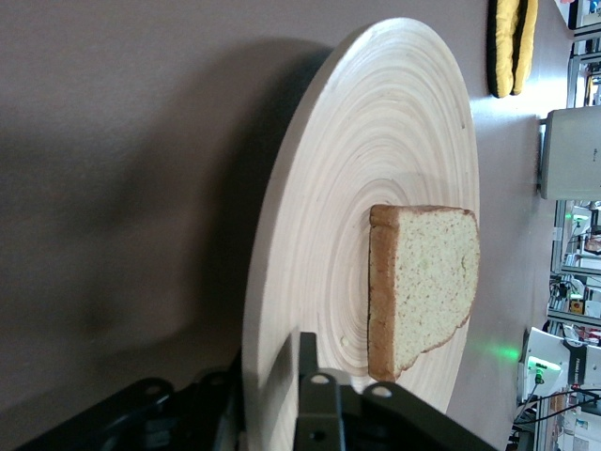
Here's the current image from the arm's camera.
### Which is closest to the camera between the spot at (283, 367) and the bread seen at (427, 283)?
the spot at (283, 367)

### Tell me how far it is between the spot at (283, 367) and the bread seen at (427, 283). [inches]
6.4 in

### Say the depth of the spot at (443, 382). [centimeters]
32.2 cm

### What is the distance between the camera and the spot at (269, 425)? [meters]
0.126 m

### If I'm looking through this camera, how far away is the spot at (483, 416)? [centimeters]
68.1 cm

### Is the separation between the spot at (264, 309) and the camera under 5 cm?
no

